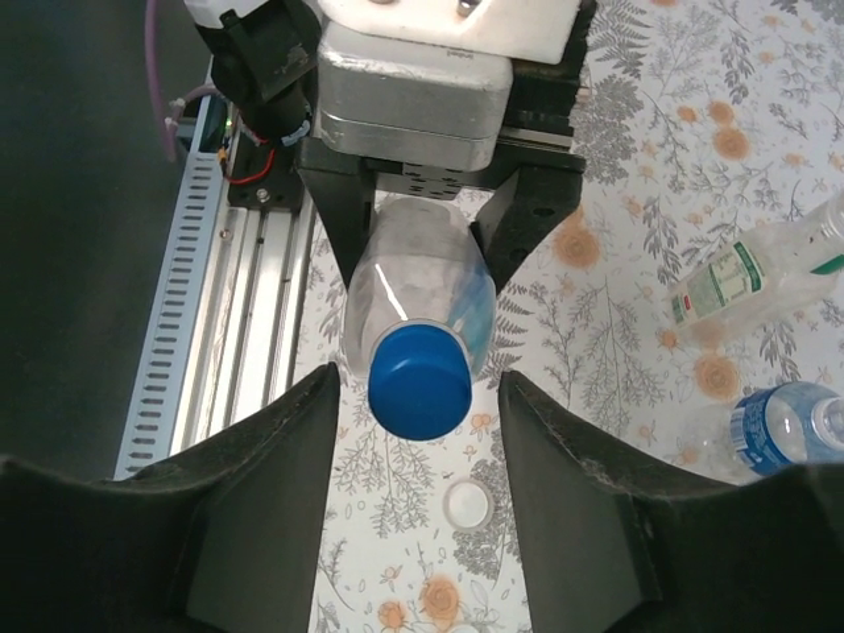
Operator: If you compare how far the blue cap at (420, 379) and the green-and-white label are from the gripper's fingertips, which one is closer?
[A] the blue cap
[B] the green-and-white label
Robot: A
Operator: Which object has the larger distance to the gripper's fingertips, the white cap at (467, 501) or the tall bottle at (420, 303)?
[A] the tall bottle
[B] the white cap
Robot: B
